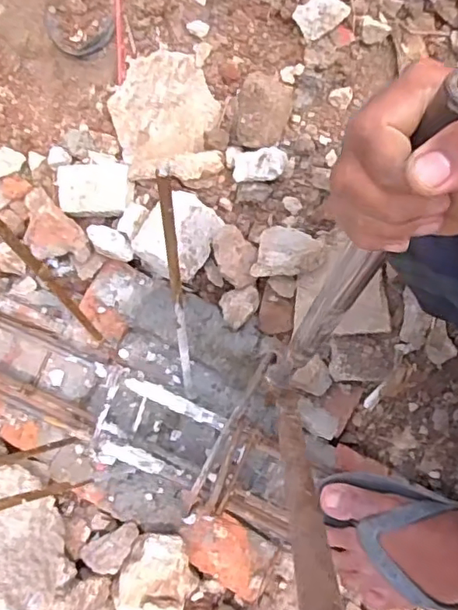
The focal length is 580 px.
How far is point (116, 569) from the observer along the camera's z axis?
2.319 ft

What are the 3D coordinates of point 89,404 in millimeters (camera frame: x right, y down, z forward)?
(-194, 137, 800)

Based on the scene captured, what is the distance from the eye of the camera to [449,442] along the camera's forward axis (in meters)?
0.776

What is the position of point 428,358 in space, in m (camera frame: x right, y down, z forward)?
(0.261, 0.070, 0.753)

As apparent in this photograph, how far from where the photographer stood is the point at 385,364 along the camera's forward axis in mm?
747

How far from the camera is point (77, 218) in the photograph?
839mm

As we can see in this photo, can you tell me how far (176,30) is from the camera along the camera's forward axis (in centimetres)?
79.5

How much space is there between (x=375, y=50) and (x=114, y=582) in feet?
2.481

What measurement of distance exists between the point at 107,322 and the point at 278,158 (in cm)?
32.5

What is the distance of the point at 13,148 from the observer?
0.844 m

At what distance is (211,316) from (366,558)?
37.8cm

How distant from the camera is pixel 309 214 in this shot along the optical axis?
781 millimetres

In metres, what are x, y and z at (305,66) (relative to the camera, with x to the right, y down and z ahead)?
(0.103, -0.322, 0.771)

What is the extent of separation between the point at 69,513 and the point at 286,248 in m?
0.450

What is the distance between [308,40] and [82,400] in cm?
57.6

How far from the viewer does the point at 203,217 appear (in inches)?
29.57

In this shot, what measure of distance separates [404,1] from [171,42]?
0.313m

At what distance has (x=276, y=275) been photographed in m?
0.756
